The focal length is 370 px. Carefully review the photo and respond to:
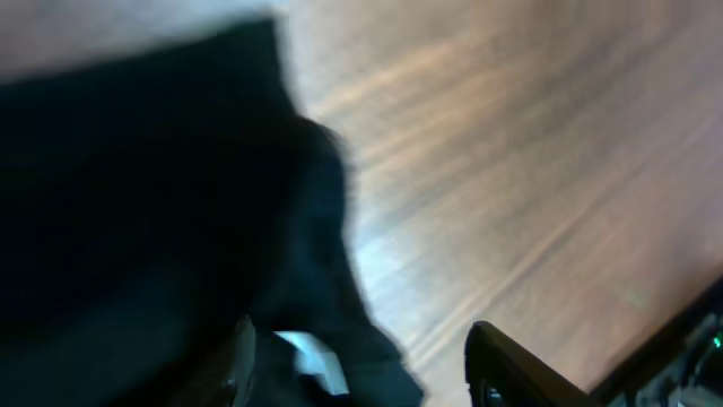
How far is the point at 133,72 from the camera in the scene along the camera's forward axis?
143 millimetres

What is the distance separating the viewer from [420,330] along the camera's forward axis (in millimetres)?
245

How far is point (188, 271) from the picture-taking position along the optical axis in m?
0.17

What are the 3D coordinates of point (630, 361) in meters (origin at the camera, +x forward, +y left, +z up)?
(0.366, -0.270, -0.158)

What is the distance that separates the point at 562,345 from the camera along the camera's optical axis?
12.36 inches

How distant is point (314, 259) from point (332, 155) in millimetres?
57

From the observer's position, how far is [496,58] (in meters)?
0.20

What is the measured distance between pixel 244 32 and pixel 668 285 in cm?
42.9

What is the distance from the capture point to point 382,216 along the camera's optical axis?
0.21m

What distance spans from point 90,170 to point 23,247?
4.0 centimetres

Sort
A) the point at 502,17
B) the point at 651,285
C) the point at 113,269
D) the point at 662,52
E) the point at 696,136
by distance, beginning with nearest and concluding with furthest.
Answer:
the point at 113,269, the point at 502,17, the point at 662,52, the point at 696,136, the point at 651,285

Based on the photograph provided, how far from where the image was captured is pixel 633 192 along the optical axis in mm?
289

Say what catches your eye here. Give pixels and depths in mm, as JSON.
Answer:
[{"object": "label", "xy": [311, 351], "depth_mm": 213}, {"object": "black fabric", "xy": [134, 204], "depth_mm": 157}]

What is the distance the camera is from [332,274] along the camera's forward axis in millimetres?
205

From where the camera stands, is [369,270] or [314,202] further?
[369,270]

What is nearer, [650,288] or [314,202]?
[314,202]

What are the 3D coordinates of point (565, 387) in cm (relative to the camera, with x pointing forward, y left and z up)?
(6.1, -3.4, -3.1)

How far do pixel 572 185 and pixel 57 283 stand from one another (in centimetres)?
30.1
